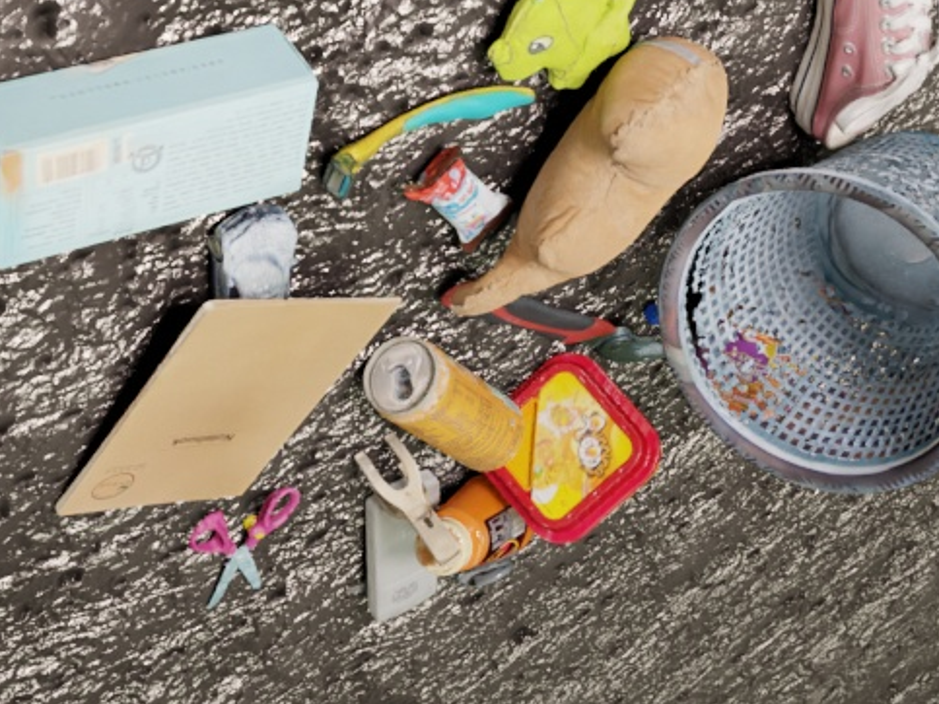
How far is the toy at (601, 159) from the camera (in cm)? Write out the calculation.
Edge pixels: (682, 38), (477, 316)
Physical span ~ 21.3 cm
Span in pixels = sqrt((682 - 477)**2 + (316 - 38)**2) = 345 px
Focal length ~ 1780 px
Depth = focal length * physical span / span in pixels = 1780 * 21.3 / 345 = 109.9 cm
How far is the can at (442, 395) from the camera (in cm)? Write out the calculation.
Edge pixels: (369, 356), (517, 451)
Physical span ~ 12.0 cm
Span in pixels = sqrt((517 - 369)**2 + (451 - 356)**2) = 176 px
Depth = focal length * physical span / span in pixels = 1780 * 12.0 / 176 = 121.4 cm
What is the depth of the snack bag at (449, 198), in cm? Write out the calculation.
Edge pixels: (429, 161), (495, 226)
Physical span ~ 5.6 cm
Span in pixels = sqrt((495 - 429)**2 + (226 - 161)**2) = 93 px
Depth = focal length * physical span / span in pixels = 1780 * 5.6 / 93 = 107.2 cm
